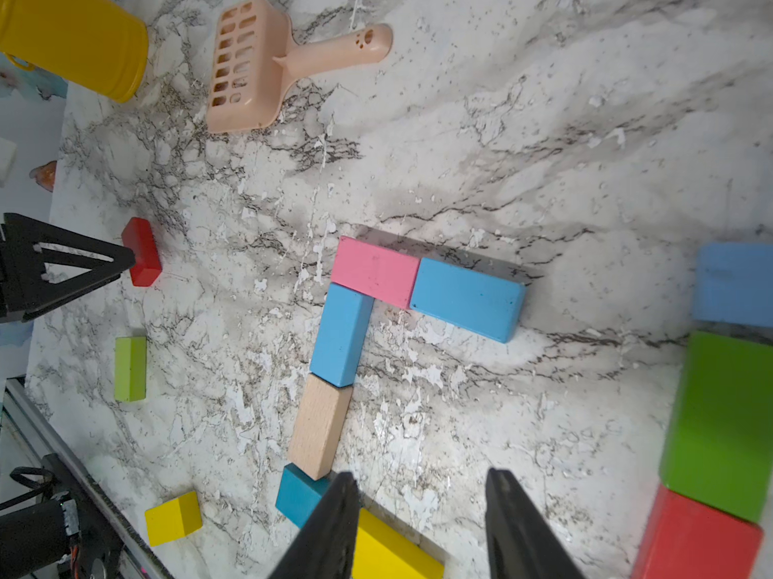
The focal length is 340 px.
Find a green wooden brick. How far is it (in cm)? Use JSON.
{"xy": [737, 376], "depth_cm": 12.7}
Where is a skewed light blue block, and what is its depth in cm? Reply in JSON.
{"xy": [345, 317], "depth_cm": 21.4}
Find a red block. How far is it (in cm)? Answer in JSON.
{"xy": [700, 547], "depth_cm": 13.0}
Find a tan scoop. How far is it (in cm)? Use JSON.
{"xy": [261, 62], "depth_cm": 25.2}
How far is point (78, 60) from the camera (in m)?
0.339
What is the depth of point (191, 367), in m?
0.313
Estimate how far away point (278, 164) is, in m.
0.269
